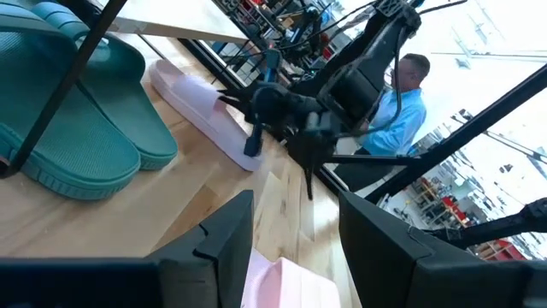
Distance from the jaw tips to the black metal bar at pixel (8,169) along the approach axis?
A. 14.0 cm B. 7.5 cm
B.
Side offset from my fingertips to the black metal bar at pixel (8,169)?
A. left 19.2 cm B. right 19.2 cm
A.
